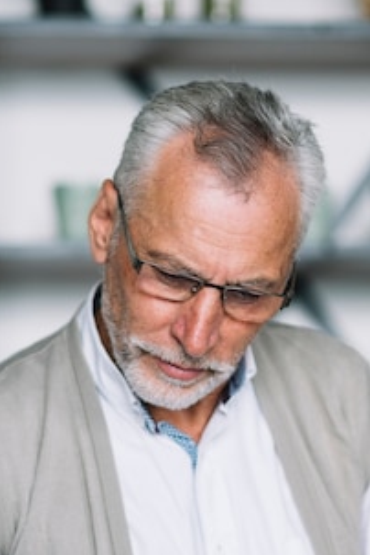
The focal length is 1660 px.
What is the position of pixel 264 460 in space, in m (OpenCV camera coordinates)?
(0.09, 0.21, 1.93)

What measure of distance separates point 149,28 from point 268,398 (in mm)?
1871

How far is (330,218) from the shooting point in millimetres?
3928

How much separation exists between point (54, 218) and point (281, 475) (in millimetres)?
2199

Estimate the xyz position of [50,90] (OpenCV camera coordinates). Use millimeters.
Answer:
(-327, -454, 4053)

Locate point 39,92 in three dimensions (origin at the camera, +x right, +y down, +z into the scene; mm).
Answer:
(-353, -449, 4049)

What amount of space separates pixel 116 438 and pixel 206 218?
30 cm

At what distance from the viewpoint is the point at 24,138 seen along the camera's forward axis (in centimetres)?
405

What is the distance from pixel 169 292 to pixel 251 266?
0.31 ft

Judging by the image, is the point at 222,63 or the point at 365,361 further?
the point at 222,63

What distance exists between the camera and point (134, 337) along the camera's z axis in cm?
181

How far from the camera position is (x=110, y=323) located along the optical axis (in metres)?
1.87

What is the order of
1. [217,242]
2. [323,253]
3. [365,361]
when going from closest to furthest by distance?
[217,242] → [365,361] → [323,253]

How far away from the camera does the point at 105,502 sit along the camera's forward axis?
1.78 meters

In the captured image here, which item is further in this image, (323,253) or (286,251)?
(323,253)

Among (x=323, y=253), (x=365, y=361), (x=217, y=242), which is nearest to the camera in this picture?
(x=217, y=242)

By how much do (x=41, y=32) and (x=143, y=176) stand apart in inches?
78.7

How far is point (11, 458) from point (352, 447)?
42 centimetres

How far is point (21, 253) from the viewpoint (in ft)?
12.1

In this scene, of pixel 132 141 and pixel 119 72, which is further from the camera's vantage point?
pixel 119 72

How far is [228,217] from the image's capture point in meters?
1.73

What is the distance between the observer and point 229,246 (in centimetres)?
174

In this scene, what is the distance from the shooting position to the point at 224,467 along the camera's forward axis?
1901 mm
